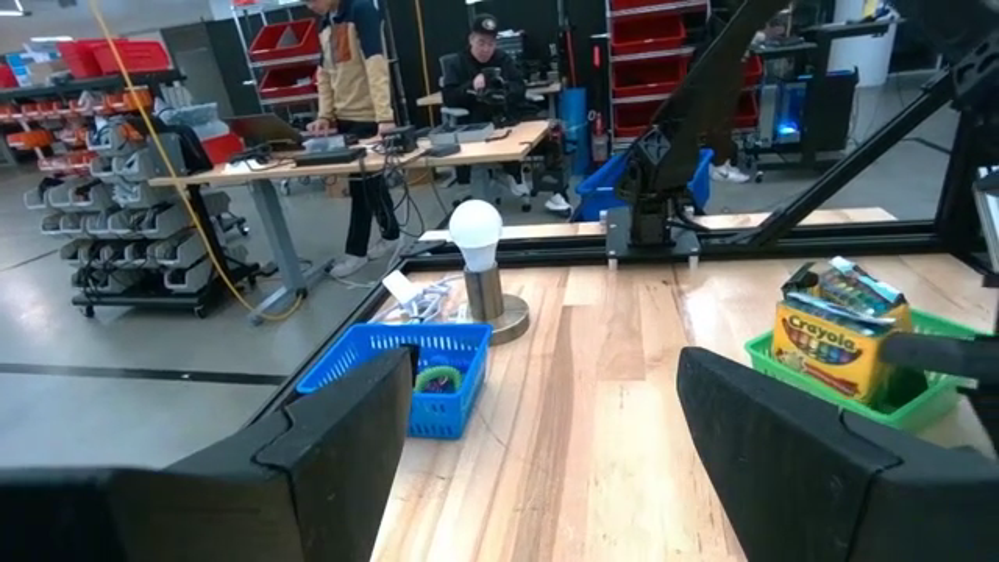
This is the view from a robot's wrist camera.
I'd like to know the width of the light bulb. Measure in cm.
5.2 centimetres
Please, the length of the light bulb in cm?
7.8 centimetres
